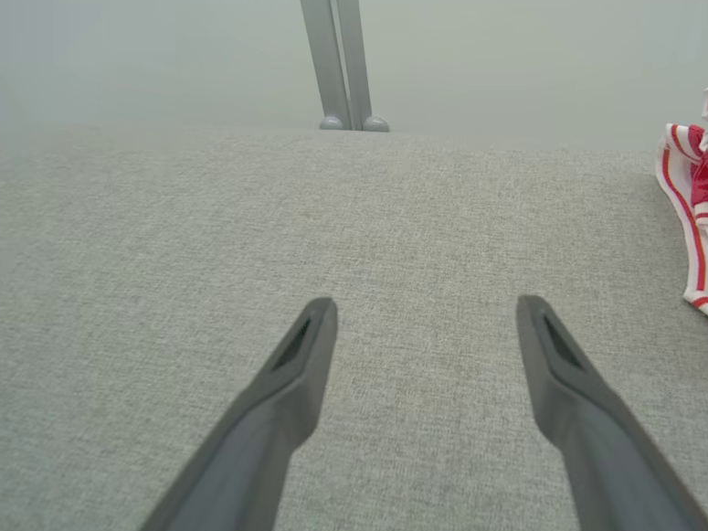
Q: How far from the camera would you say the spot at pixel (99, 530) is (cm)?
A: Approximately 16.7cm.
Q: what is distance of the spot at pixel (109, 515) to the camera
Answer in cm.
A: It's about 17.0cm away.
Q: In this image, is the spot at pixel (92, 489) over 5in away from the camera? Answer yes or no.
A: Yes.
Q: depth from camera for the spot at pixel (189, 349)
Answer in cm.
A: It's roughly 21.8cm from the lens.
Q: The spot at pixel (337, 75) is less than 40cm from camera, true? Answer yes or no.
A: No.
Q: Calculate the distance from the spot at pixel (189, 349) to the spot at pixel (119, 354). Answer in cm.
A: About 3.4cm.
